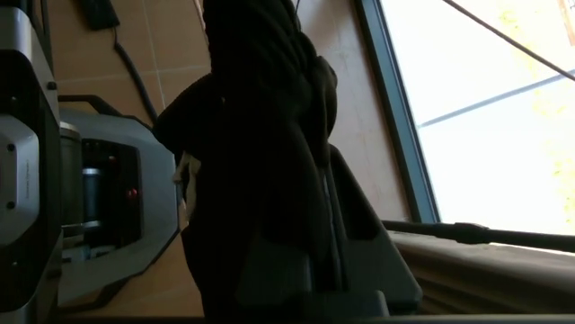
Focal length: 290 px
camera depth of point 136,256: 80 centimeters
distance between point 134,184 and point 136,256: 20 centimeters
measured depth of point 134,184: 83 centimeters
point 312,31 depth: 130 centimeters
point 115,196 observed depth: 84 centimeters
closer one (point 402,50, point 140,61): point 140,61
